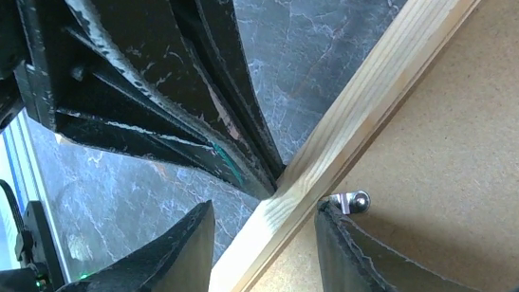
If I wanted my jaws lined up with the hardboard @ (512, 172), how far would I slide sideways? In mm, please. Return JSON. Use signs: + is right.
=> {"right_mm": 68}
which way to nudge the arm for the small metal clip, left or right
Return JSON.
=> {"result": "right"}
